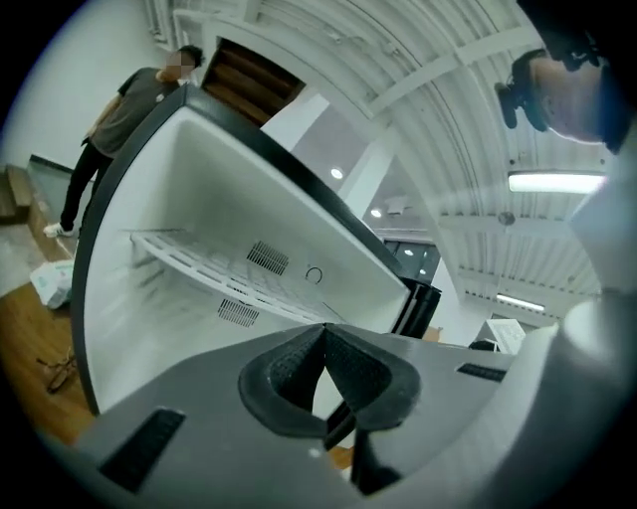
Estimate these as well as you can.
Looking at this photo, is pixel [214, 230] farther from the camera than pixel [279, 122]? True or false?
false

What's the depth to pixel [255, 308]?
about 32.8 centimetres

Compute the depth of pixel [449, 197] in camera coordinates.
about 167.7 centimetres

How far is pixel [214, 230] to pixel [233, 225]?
about 4.0 centimetres

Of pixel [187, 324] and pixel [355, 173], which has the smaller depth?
pixel [187, 324]

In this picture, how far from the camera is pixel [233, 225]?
about 27.9 centimetres

